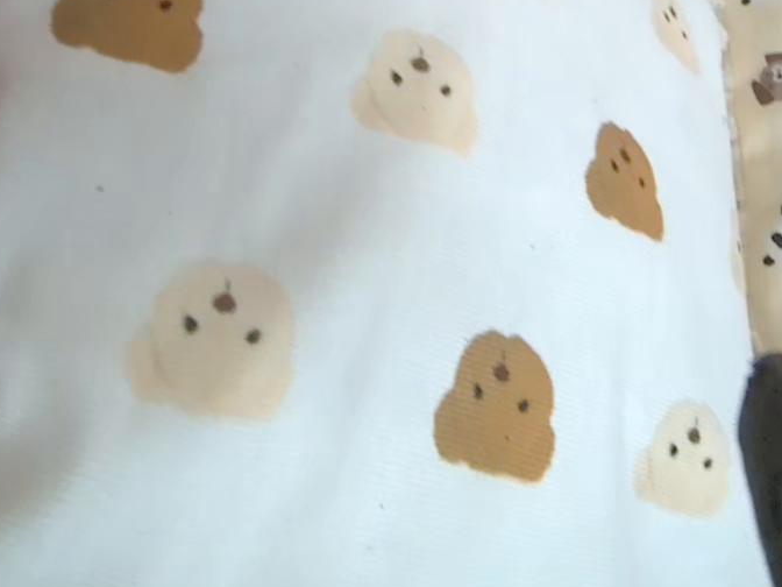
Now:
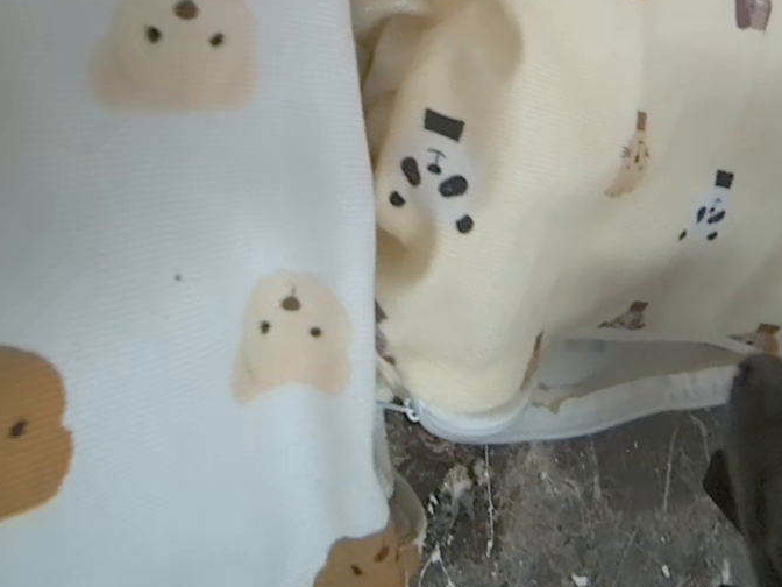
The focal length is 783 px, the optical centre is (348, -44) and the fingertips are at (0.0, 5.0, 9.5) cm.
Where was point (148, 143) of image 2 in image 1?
[662, 536]
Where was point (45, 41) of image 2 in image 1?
[625, 445]
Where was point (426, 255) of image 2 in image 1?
out of view
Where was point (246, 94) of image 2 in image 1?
[718, 509]
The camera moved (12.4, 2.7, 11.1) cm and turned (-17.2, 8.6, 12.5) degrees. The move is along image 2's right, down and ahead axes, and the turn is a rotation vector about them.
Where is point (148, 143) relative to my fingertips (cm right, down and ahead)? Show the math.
Match in image 1: (662, 536)
Lens distortion: small
With the camera's turn undone = (662, 536) rotated by (17.2, -8.6, -12.5) degrees = (573, 162)
Parallax in x = 573 - 148 = 425 px
Pixels from centre = 573 - 348 = 225 px
Depth = (focal length * move right - pixels from centre * move ahead) / parallax = (783 * 12.4 - 225 * 11.1) / 425 = (9709.2 - 2497.5) / 425 = 7211.7 / 425 = 17.0 cm
Right of the camera ≈ -4.3 cm
Down from the camera ≈ 3.8 cm
Offset = (right, down, depth) - fingertips = (-4.3, 3.8, 17.0) - (0.0, 5.0, 9.5) = (-4.3, -1.2, 7.5) cm
Would the fingertips close on that exact spot? no
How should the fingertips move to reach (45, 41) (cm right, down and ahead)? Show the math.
Match in image 1: (625, 445)
Lens distortion: small
With the camera's turn undone = (625, 445) rotated by (17.2, -8.6, -12.5) degrees = (535, 104)
Parallax in x = 535 - 45 = 490 px
Pixels from centre = 535 - 348 = 187 px
Depth = (focal length * move right - pixels from centre * move ahead) / parallax = (783 * 12.4 - 187 * 11.1) / 490 = (9709.2 - 2075.7) / 490 = 7633.5 / 490 = 15.6 cm
Right of the camera = (x - centre x) * depth / focal length = (45 - 348) * 15.6 / 783 = -6.0 cm
Down from the camera = (y - centre y) * depth / focal length = (41 - (-44)) * 15.6 / 783 = 1.7 cm
Offset = (right, down, depth) - fingertips = (-6.0, 1.7, 15.6) - (0.0, 5.0, 9.5) = (-6.0, -3.3, 6.1) cm
Would the fingertips close on that exact spot? no
